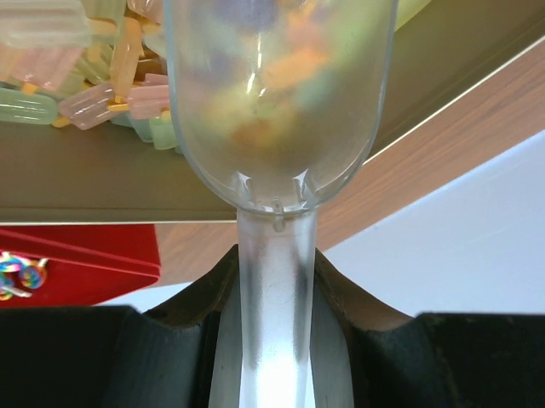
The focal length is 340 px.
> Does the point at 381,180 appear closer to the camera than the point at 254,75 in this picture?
no
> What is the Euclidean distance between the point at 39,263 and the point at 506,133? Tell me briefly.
About 0.468 metres.
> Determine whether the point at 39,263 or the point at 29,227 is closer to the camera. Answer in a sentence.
The closer one is the point at 29,227.
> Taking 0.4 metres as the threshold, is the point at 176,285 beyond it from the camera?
yes
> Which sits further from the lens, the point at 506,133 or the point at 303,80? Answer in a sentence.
The point at 506,133 is the farther one.
